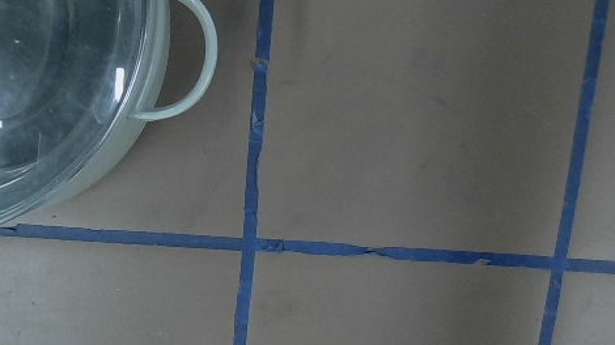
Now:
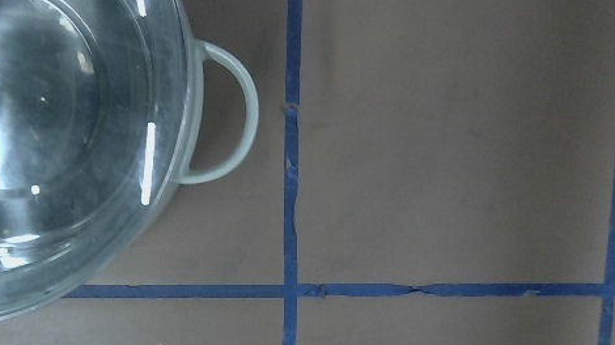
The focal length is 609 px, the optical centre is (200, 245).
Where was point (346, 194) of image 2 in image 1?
[308, 152]
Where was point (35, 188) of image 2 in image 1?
[0, 123]
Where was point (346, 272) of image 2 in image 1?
[303, 230]
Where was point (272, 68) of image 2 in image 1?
[244, 22]
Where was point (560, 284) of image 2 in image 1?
[511, 255]
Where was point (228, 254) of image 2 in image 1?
[190, 204]
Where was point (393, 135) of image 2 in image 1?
[358, 97]
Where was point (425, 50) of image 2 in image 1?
[395, 14]
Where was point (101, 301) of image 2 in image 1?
[62, 242]
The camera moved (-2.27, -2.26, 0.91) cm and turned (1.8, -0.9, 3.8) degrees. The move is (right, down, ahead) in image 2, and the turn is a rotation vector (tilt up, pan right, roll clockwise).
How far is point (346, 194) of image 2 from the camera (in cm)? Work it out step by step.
In image 1: (308, 152)
Lens distortion: small
With the camera's turn undone = (308, 152) rotated by (-1.8, 0.9, -3.8) degrees = (312, 164)
Parallax in x = 312 - 346 = -34 px
Pixels from centre = 312 - 200 = 112 px
Depth = (focal length * move right - pixels from centre * move ahead) / parallax = (609 * (-2.27) - 112 * 0.91) / (-34) = (-1382.43 - 101.92) / (-34) = -1484.35 / (-34) = 43.7 cm
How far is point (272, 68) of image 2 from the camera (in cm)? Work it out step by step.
In image 1: (244, 22)
Lens distortion: small
With the camera's turn undone = (244, 22) rotated by (-1.8, 0.9, -3.8) degrees = (239, 41)
Parallax in x = 239 - 272 = -33 px
Pixels from centre = 239 - 200 = 39 px
Depth = (focal length * move right - pixels from centre * move ahead) / parallax = (609 * (-2.27) - 39 * 0.91) / (-33) = (-1382.43 - 35.49) / (-33) = -1417.92 / (-33) = 43.0 cm
